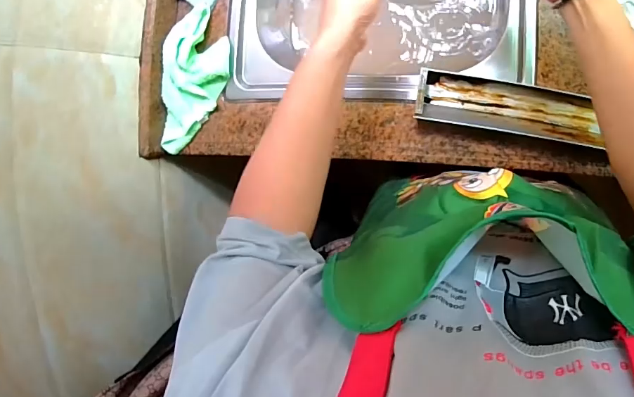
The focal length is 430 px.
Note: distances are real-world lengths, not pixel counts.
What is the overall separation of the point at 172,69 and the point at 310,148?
372mm

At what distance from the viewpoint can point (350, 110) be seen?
0.586 m

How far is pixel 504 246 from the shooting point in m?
0.300

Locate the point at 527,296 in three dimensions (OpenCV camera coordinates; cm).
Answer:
(13.2, 6.3, 24.5)

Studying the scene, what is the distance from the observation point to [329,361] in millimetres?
226

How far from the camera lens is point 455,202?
41.0cm

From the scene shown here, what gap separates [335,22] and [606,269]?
1.018ft

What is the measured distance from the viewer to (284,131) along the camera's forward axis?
388 mm

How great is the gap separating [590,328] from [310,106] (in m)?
0.291

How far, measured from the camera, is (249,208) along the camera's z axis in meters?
0.394

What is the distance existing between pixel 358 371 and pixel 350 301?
0.063 metres

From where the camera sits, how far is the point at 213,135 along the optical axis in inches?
26.01

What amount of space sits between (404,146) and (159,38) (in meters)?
0.425

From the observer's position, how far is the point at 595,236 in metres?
0.249

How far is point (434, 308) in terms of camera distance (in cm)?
23.2

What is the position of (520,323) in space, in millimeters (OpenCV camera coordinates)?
(116, 74, 223)

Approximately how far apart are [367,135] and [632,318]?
1.460 feet

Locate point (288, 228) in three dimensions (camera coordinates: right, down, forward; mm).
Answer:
(-26, 26, 388)
